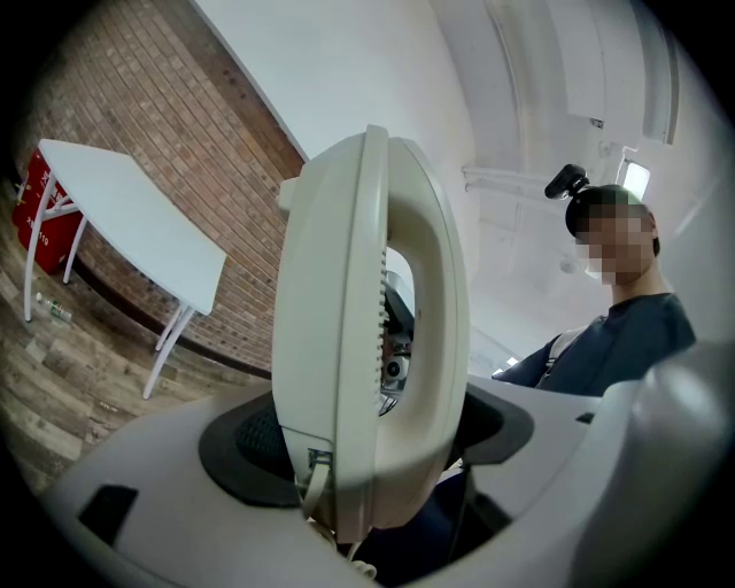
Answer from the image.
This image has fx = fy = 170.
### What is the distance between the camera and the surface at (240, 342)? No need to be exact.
Maybe 110 cm.

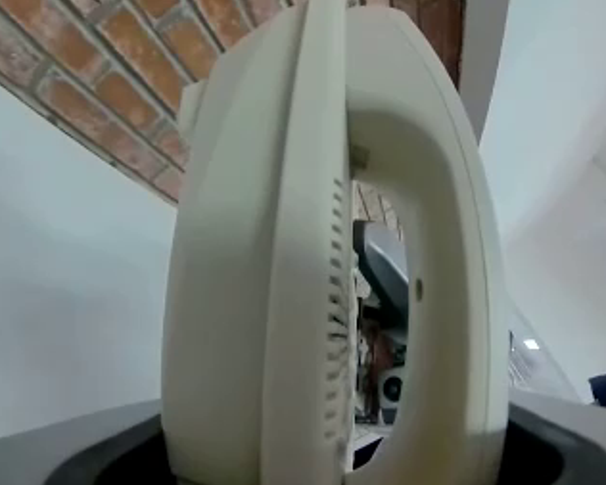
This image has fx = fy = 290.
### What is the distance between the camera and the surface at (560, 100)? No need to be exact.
Maybe 65 cm.

